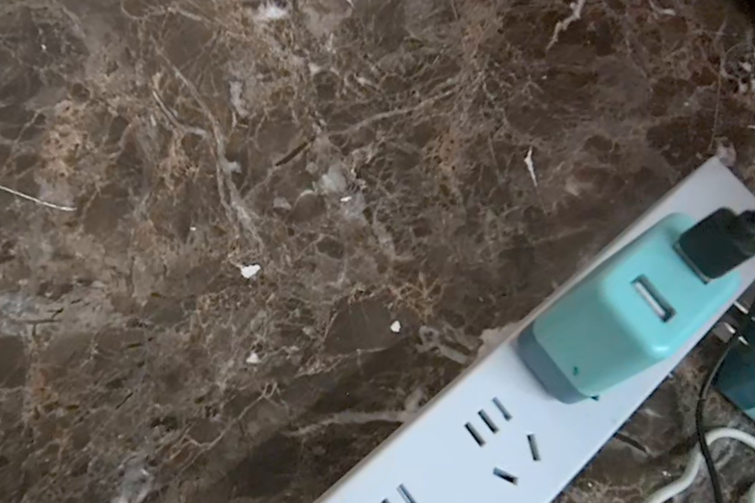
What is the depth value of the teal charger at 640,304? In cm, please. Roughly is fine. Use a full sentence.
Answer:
The teal charger at 640,304 is at a depth of 17 centimeters.
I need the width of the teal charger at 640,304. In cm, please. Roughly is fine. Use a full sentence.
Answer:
Width-wise, the teal charger at 640,304 comes in at 3 centimeters.
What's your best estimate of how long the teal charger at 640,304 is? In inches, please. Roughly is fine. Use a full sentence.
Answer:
From one end to the other, the teal charger at 640,304 is roughly 2 inches.
